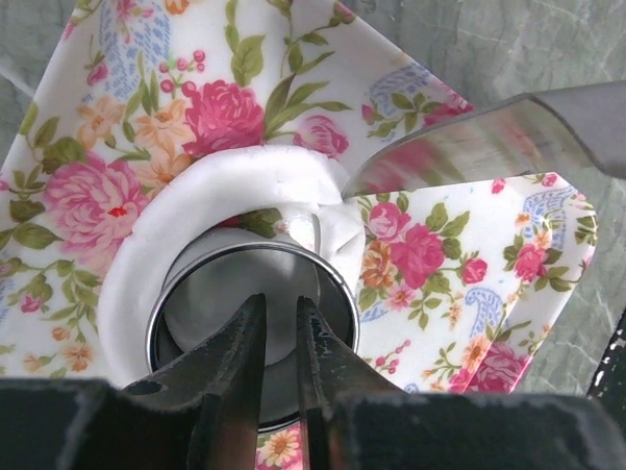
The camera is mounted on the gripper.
Toward which side of the picture must the white dough at (151, 250) be pushed to come into line with the gripper?
right
Horizontally speaking, does the floral board at (203, 104) need to move left or right to be in the middle of the image?
right
Vertically in the frame, which direction is the floral board at (203, 104) from the white dough at (151, 250): down or up?
up
